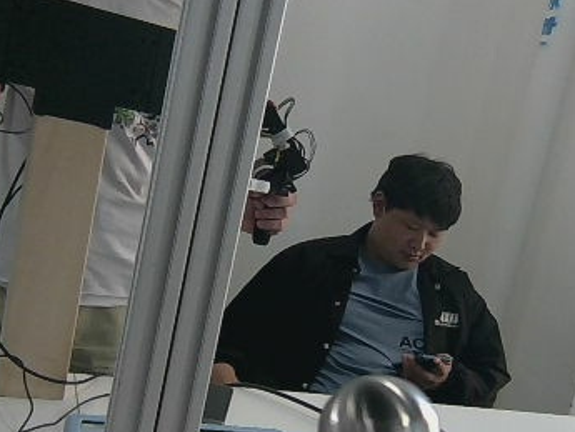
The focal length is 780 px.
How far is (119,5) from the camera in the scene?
139.9 centimetres

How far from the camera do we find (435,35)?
249.6cm

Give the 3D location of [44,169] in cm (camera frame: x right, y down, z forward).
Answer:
(-32.6, -6.2, 106.8)

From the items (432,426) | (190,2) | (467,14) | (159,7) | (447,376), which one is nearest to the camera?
(432,426)

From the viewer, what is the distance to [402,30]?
246.9 centimetres

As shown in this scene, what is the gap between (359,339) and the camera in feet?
5.720

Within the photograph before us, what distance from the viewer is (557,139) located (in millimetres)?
2395

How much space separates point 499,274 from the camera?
8.163 ft

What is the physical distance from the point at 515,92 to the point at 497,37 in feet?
0.633

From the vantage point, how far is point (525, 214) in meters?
2.459

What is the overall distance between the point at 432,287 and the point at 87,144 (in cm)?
105.4

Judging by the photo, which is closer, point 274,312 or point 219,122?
point 219,122

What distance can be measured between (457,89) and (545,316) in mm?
789

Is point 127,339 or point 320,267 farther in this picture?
point 320,267

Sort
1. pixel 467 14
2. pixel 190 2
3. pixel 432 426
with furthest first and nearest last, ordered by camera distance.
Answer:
pixel 467 14 → pixel 190 2 → pixel 432 426

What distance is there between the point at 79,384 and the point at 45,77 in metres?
0.465

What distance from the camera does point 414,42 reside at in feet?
8.150

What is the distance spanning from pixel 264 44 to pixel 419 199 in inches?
53.30

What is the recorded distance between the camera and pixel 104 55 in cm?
104.8

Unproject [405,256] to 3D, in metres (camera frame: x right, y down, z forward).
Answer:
(0.283, 0.095, 1.836)

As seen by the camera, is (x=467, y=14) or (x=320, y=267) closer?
(x=320, y=267)

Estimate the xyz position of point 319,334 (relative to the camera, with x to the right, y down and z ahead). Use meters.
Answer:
(0.072, 0.267, 1.735)

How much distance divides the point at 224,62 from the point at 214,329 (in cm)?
17.8
